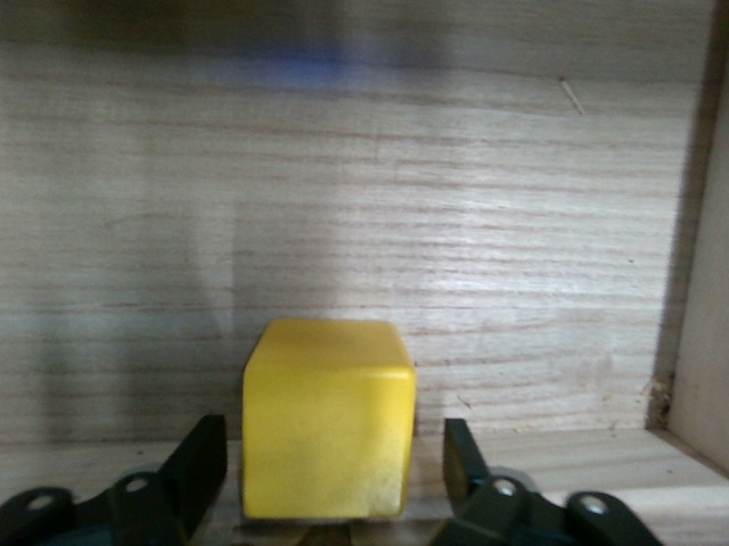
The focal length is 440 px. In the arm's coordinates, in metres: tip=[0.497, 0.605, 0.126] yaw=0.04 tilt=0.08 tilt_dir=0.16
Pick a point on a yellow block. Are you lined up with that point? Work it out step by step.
Yellow block: pixel (325, 414)
Going straight down, the gripper lands at: (338, 435)
Error right in the image ≈ -0.004 m
Error up in the image ≈ 0.022 m
Image right, in the arm's axes = (cos(yaw), sin(yaw)) = (cos(0.04), sin(0.04)) = (0.999, 0.040)
Image up, in the arm's axes = (-sin(yaw), cos(yaw)) = (-0.040, 0.999)
Move = error right · image right + error up · image up = -0.004 · (0.999, 0.040) + 0.022 · (-0.040, 0.999) = (-0.005, 0.022) m
Goal = tip + move = (0.497, 0.605) + (-0.005, 0.022) = (0.492, 0.627) m
Length of the move = √((-0.005)² + 0.022²) = 0.023 m
Lined up (within 0.02 m)? 0.023 ≥ 0.02, so no
